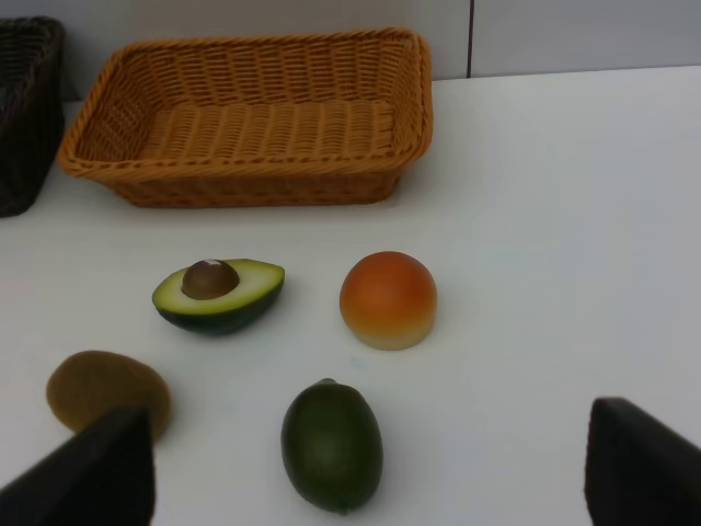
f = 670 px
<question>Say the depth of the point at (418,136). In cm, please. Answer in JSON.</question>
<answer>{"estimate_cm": 50.9}</answer>
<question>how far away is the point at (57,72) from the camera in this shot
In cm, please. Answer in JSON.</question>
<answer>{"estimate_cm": 62.1}</answer>
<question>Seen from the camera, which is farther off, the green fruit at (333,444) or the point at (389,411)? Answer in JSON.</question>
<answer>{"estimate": "point at (389,411)"}</answer>
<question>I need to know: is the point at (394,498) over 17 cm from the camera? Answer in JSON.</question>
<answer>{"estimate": true}</answer>
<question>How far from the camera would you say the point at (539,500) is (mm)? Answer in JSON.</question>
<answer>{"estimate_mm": 385}</answer>
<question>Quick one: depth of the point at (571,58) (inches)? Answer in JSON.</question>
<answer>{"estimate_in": 26.5}</answer>
